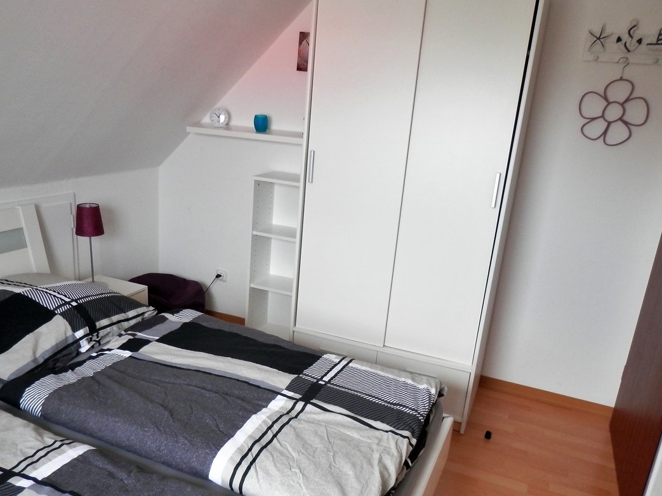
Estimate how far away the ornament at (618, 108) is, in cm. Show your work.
Edge pixels: (579, 131), (635, 87)
Real size: about 33.1 cm
Size in pixels = sqrt((635 - 579)^2 + (131 - 87)^2) = 71 px
Focal length: about 550 px
Distance from the camera = focal length * real size / size in pixels = 550 * 33.1 / 71 = 256.4 cm
